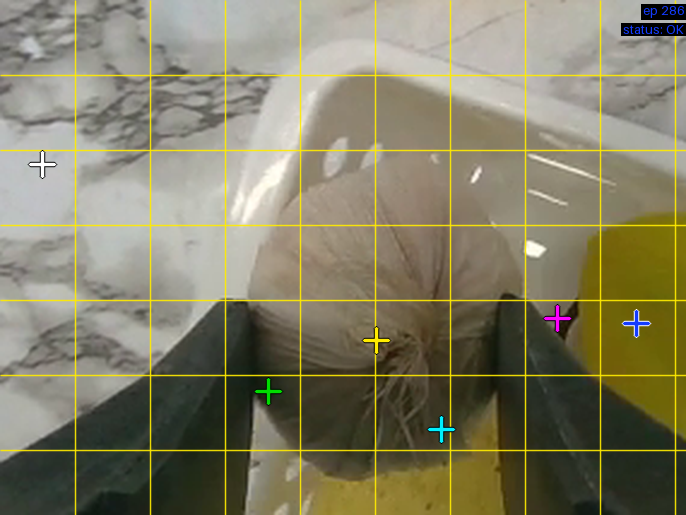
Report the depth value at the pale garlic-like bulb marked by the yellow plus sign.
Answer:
13.0 centimeters
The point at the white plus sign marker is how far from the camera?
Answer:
29.8 centimeters
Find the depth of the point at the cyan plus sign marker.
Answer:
13.5 centimeters
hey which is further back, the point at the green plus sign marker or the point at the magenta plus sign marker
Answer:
the point at the magenta plus sign marker
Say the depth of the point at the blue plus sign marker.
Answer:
18.4 centimeters
